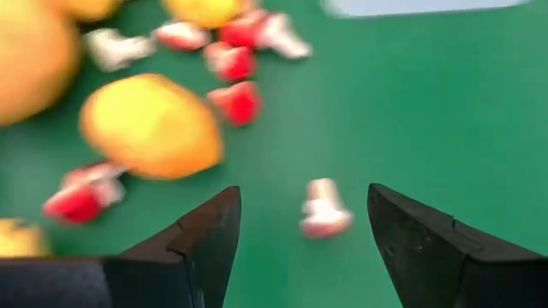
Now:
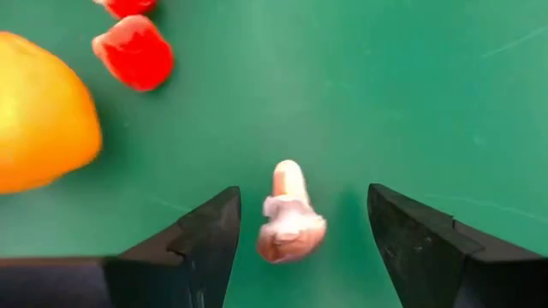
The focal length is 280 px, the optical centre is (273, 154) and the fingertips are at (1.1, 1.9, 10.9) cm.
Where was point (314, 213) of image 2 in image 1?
[343, 210]
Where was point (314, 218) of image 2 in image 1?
[342, 213]
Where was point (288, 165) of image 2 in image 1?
[324, 180]
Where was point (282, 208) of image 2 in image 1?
[317, 208]
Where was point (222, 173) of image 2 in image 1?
[284, 184]
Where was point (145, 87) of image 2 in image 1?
[240, 124]
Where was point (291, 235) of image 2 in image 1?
[324, 224]
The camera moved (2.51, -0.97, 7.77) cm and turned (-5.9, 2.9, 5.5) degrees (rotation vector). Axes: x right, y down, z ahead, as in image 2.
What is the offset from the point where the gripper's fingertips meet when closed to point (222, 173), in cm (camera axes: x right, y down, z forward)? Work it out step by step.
Match in image 1: (284, 184)
Lens distortion: small
Without the rotation = (284, 184) rotated by (5.9, -2.9, -5.5) degrees = (271, 155)
Disparity in x = 271 - 222 = 49 px
Pixels from centre = 271 - 273 = -2 px
Depth = (focal length * move right - pixels from centre * move ahead) / disparity = (280 * 2.51 - (-2) * 7.77) / 49 = (702.8 - (-15.54)) / 49 = 718.34 / 49 = 14.7 cm
Right of the camera = (x - centre x) * depth / focal length = (222 - 273) * 14.7 / 280 = -2.7 cm
Down from the camera = (y - centre y) * depth / focal length = (173 - 154) * 14.7 / 280 = 1.0 cm
Offset = (right, down, depth) - fingertips = (-2.7, 1.0, 14.7) - (1.1, 1.9, 10.9) = (-3.8, -0.9, 3.8) cm
Between the fingers? no
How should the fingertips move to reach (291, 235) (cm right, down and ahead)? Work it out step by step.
Match in image 1: (324, 224)
Lens distortion: small
Without the rotation = (324, 224) rotated by (5.9, -2.9, -5.5) degrees = (314, 189)
Disparity in y = 189 - 235 = -46 px
Pixels from centre = 189 - 154 = 35 px
Depth = (focal length * move down - pixels from centre * move ahead) / disparity = (280 * (-0.97) - 35 * 7.77) / (-46) = (-271.6 - 271.95) / (-46) = -543.55 / (-46) = 11.8 cm
Right of the camera = (x - centre x) * depth / focal length = (291 - 273) * 11.8 / 280 = 0.8 cm
Down from the camera = (y - centre y) * depth / focal length = (235 - 154) * 11.8 / 280 = 3.4 cm
Offset = (right, down, depth) - fingertips = (0.8, 3.4, 11.8) - (1.1, 1.9, 10.9) = (-0.3, 1.5, 0.9) cm
Between the fingers? maybe
